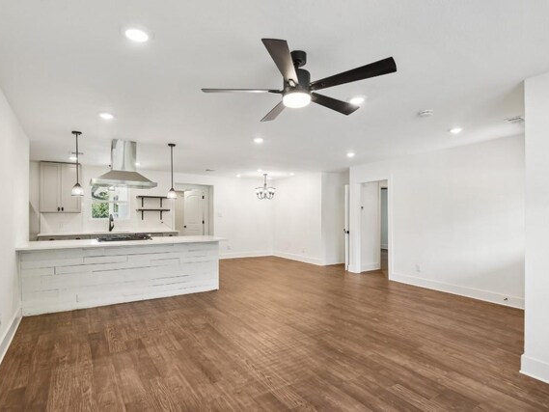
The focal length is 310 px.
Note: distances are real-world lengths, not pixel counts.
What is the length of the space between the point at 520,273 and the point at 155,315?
508cm

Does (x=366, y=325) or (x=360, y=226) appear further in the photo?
(x=360, y=226)

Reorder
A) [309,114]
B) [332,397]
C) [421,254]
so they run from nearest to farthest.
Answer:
[332,397] → [309,114] → [421,254]

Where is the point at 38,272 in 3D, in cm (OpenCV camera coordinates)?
(-318, 89, 409)

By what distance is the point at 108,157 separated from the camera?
6.20 meters

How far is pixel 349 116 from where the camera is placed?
3532 millimetres

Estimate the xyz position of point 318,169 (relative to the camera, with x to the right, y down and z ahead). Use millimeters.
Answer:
(1095, -909, 7583)

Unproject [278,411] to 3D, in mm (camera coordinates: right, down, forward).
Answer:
(25, 1397, 2083)

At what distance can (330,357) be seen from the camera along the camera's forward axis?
2.86 metres

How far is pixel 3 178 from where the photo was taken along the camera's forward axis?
3.02 metres

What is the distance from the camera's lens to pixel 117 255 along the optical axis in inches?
183

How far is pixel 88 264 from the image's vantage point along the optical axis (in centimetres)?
442

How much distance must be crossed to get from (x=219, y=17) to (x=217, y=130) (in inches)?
96.0

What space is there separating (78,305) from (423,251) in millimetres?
5670

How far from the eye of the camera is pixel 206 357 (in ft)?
9.36

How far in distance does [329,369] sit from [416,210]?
13.1 feet

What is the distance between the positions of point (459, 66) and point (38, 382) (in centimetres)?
413

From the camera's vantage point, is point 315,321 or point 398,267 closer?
point 315,321

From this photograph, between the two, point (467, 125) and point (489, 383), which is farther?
point (467, 125)

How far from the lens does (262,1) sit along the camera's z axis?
165 cm

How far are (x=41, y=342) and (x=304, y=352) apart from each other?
108 inches

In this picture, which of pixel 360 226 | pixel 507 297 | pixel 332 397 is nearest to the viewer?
pixel 332 397

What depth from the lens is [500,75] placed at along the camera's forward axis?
253 cm
